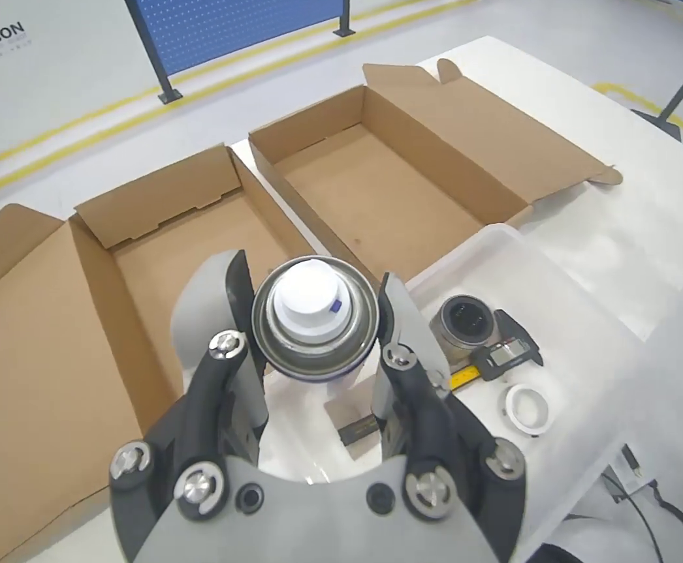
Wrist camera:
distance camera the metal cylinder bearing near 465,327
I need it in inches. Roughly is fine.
12 in
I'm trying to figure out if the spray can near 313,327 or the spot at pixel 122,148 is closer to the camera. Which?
the spray can near 313,327
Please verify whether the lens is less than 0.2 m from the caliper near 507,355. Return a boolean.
false
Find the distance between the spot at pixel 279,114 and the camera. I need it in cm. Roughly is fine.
187 cm
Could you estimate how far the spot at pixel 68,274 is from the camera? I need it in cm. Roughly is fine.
31 cm
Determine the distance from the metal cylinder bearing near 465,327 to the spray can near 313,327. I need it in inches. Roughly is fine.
10 in
